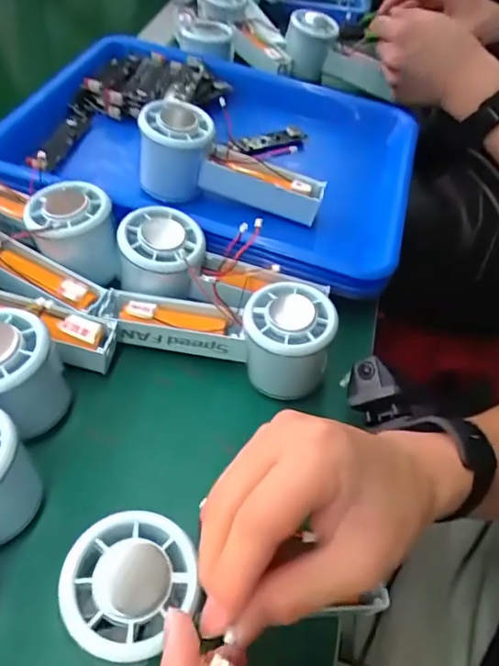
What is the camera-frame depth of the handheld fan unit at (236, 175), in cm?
39.3
